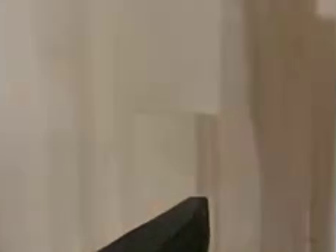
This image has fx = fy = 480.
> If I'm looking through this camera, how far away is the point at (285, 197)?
About 22.7 cm
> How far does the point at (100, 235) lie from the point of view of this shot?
About 25.5 cm
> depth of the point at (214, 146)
About 23.0 cm
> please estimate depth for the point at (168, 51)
About 22.7 cm
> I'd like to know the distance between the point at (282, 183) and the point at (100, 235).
About 9.6 cm
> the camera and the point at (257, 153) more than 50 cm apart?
No
